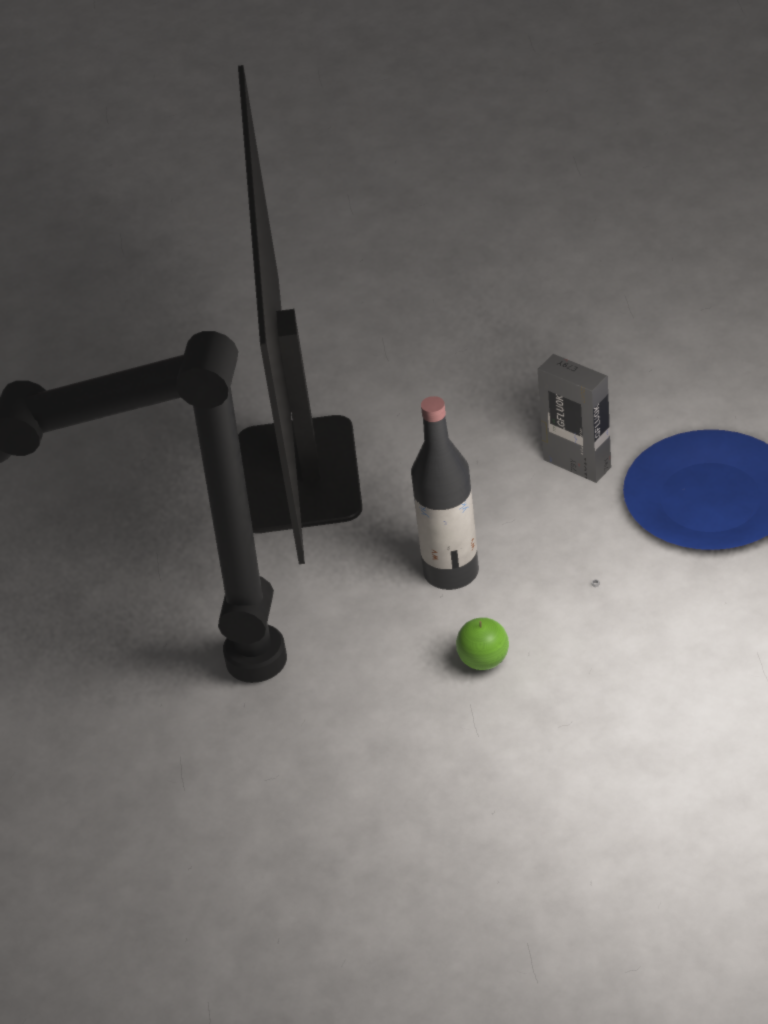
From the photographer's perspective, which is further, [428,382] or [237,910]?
[428,382]

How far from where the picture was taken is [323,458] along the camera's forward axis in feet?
10.738

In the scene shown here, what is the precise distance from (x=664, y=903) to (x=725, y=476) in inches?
28.55

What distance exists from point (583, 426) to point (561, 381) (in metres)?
0.075

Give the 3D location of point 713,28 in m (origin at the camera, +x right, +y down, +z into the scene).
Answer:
(0.574, -0.842, 3.983)

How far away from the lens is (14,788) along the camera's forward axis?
290.1 cm

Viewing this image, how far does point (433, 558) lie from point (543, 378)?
0.983 ft

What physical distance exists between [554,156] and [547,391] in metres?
0.752

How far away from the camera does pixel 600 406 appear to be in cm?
311.4

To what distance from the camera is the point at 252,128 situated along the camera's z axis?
3.159 metres

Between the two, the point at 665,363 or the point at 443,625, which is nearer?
the point at 443,625

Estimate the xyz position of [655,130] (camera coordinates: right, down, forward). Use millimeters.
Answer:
(449, -631, 3783)

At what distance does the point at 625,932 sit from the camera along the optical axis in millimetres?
2654

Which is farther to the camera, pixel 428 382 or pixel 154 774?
pixel 428 382

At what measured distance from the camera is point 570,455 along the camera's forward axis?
3193 millimetres

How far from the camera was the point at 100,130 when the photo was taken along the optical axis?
3943 mm

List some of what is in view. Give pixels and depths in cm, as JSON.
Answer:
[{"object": "monitor", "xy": [288, 395], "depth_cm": 312.6}, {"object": "plate", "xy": [701, 489], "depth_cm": 316.1}]

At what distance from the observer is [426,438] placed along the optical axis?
9.588 feet
